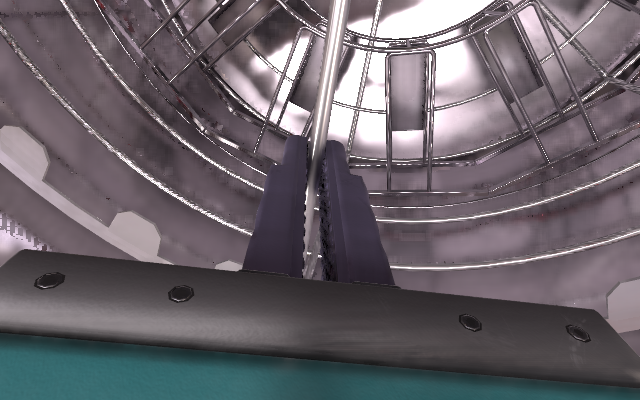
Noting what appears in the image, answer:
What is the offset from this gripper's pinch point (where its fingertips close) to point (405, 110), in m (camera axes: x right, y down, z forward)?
(0.123, -0.100, 0.301)

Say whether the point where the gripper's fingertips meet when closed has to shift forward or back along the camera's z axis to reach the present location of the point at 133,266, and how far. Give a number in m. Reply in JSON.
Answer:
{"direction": "back", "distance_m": 0.132}

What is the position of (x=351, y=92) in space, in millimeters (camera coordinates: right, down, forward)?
(52, -177, 603)

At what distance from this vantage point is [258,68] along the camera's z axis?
60.7 centimetres

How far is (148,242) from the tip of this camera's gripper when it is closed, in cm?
14.3

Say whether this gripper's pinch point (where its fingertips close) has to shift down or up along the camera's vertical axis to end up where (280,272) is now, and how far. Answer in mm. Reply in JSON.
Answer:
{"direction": "down", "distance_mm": 43}

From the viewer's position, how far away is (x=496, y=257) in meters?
0.356

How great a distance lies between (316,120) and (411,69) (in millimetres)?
358

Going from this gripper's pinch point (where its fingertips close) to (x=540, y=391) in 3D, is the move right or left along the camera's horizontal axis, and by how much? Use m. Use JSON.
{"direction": "right", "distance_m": 0.042}

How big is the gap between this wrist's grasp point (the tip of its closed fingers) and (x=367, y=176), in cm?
36.9

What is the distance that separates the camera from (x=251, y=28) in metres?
0.475

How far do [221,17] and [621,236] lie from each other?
1.654 ft

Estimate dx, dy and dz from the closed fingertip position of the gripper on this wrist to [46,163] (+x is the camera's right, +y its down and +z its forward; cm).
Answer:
(-18.0, -0.1, 4.0)

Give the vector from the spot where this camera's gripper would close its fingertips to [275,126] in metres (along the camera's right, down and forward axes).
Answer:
(-0.061, -0.083, 0.327)

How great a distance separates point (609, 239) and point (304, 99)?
0.389 meters

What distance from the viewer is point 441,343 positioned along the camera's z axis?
0.228ft

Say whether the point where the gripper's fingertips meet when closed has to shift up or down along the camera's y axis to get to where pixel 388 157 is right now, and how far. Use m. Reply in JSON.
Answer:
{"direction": "up", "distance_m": 0.026}

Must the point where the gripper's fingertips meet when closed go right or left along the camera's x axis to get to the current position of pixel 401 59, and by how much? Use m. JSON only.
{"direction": "right", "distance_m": 0.111}

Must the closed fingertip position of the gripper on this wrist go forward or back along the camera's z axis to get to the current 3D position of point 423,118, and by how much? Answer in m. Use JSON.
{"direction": "forward", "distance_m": 0.302}

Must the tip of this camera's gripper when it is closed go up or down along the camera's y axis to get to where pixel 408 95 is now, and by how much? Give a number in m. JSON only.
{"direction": "up", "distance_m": 0.118}
